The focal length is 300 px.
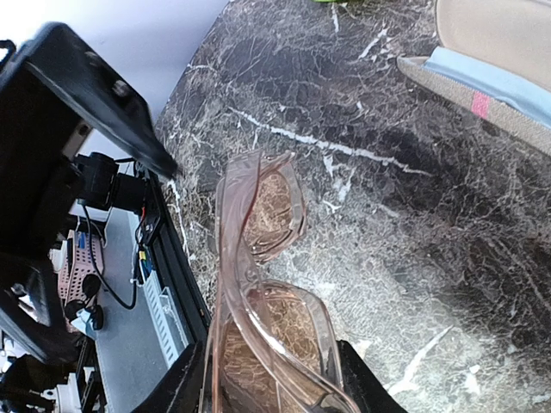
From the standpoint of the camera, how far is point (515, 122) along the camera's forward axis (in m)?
0.10

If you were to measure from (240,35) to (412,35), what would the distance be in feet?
0.98

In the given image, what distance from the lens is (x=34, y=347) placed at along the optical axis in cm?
6.8

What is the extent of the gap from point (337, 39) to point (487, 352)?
292mm

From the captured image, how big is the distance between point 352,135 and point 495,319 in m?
0.17

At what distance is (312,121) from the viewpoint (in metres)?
0.26

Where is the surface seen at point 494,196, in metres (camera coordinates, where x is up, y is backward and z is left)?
(0.006, -0.139, -0.134)

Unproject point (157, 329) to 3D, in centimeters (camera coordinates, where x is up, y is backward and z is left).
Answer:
(-17.5, -38.0, 15.7)

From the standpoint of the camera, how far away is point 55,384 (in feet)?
2.24

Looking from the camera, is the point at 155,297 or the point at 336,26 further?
the point at 155,297

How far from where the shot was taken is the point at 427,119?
180 mm

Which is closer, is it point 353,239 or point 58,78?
point 58,78

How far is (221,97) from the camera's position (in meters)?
0.40

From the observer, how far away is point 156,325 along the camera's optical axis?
38.5cm

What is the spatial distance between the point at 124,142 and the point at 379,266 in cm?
17.0

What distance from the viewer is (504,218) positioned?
0.13m

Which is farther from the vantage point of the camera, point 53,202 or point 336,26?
point 336,26
